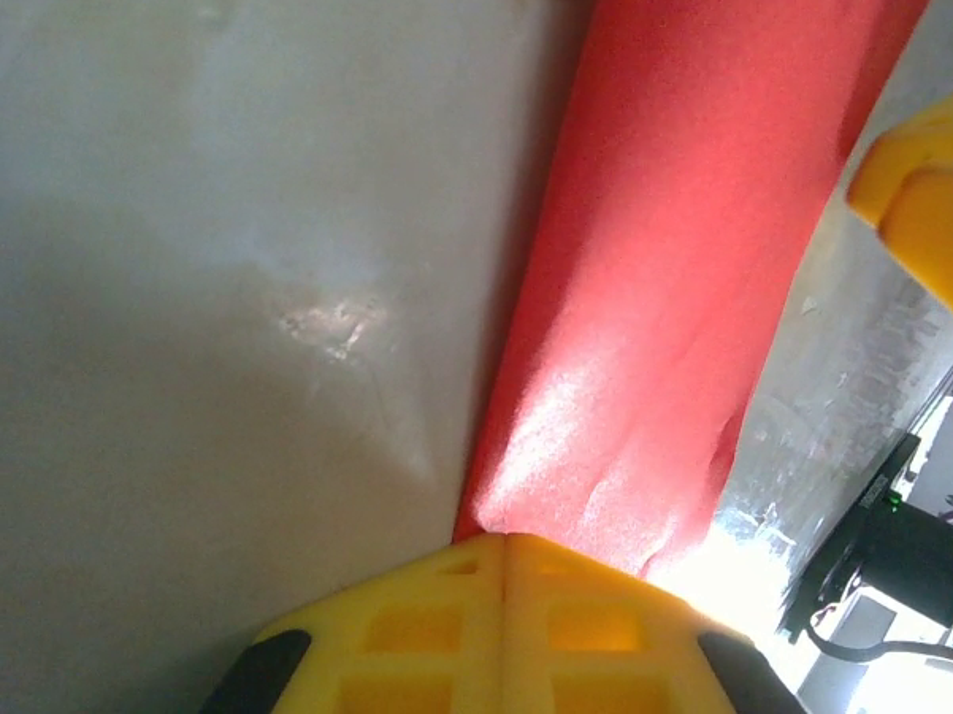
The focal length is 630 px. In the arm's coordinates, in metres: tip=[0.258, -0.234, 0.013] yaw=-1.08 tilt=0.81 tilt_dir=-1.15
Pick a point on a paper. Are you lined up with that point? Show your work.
Paper: at (698, 270)
Spot straight below the gripper: (495, 561)
Gap right in the picture ≈ 0.045 m
Gap up in the picture ≈ 0.035 m
Picture right, in the arm's axes = (cos(yaw), sin(yaw)) = (cos(-1.08), sin(-1.08)) = (0.471, -0.882)
Picture up, in the arm's axes = (-sin(yaw), cos(yaw)) = (0.882, 0.471)
Move = gap right * picture right + gap up * picture up = 0.045 * (0.471, -0.882) + 0.035 * (0.882, 0.471) = (0.052, -0.023) m
Goal = tip + move = (0.258, -0.234) + (0.052, -0.023) = (0.310, -0.257) m
Length of the move = sqrt(0.052^2 + (-0.023)^2) = 0.057 m
Lined up (within 0.02 m)? 0.057 >= 0.02, so no
